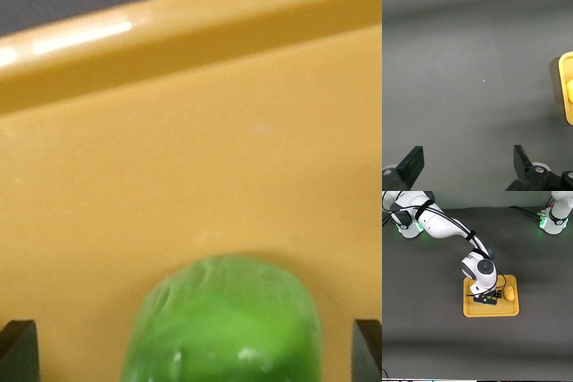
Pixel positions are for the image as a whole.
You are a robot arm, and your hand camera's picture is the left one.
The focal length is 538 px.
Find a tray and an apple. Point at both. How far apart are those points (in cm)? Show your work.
Tray: pixel (190, 22), depth: about 18.6 cm
Apple: pixel (219, 377), depth: about 15.2 cm
Offset across the image: about 10.9 cm
Depth offset = 18.6 - 15.2 = 3.4 cm
Distance = sqrt(offset across the image^2 + depth offset^2) = sqrt(10.9^2 + 3.4^2) = 11.4 cm
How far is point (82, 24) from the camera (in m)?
0.188
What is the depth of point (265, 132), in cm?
21.2
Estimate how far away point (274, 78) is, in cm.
21.1
